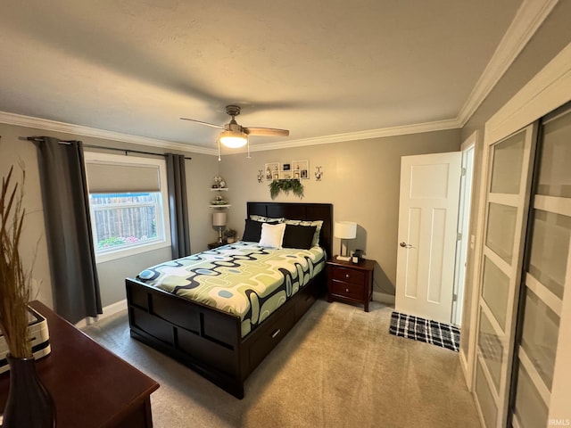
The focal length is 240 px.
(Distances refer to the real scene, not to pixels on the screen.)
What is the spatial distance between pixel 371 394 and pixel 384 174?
2478 millimetres

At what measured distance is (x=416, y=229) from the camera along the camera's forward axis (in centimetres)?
291

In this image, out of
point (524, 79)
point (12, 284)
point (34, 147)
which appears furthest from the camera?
point (34, 147)

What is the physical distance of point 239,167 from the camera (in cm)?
444

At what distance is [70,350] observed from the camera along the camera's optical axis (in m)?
1.17

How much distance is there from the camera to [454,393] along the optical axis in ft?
6.18

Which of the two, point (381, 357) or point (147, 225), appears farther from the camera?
point (147, 225)

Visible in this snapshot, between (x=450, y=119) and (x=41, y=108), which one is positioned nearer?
(x=41, y=108)

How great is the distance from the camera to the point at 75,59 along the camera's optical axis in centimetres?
139

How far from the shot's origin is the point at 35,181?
254 centimetres

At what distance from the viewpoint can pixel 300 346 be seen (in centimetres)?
246

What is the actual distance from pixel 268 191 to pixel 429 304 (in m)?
2.84

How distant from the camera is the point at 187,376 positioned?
2094mm

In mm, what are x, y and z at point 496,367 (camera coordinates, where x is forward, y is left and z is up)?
(1453, -1283, -936)

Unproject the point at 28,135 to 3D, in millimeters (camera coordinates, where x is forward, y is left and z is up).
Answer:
(2482, 2665, 820)

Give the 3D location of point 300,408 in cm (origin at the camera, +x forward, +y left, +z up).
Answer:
(178, -11, -145)

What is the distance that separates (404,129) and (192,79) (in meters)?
2.55

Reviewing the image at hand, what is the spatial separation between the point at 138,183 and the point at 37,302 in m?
2.07

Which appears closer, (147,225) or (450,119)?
(450,119)

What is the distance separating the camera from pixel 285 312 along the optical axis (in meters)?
2.50

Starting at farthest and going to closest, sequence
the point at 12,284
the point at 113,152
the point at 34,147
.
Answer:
1. the point at 113,152
2. the point at 34,147
3. the point at 12,284

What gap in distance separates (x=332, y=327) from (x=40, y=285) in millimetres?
3174

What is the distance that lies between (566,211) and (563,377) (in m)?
0.57
